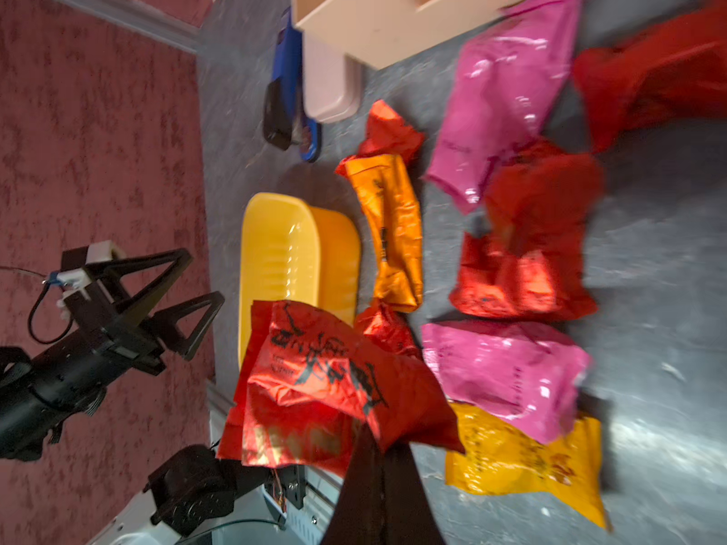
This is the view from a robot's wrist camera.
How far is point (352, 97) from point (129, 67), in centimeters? About 60.6 centimeters apart.
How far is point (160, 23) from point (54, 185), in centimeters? About 37.0 centimeters apart.
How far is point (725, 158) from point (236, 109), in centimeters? About 59.9 centimeters apart.
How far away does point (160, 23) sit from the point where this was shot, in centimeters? Around 65.2 centimeters.
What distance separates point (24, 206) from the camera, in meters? I'd say 0.542 meters.
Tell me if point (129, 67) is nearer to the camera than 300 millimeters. no
